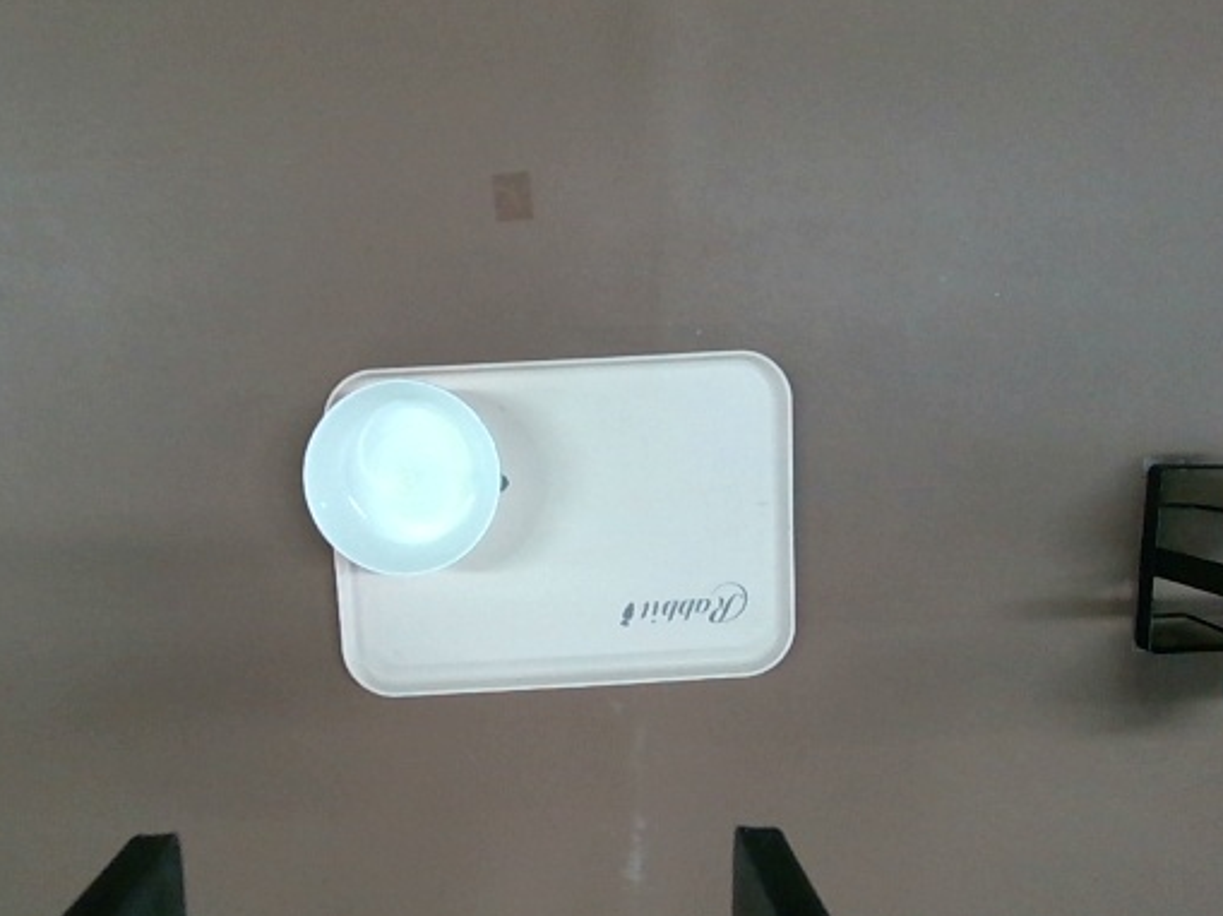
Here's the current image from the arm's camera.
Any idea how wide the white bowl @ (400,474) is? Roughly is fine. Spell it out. one hundred twenty millimetres
